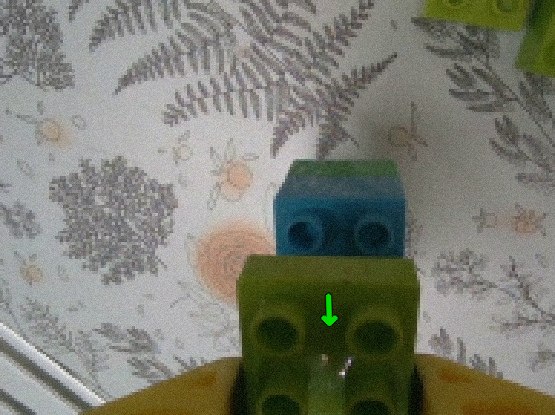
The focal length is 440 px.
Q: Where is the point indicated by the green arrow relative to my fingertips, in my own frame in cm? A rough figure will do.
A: 0 centimeters to the right, then 2 centimeters up, then 1 centimeter back.
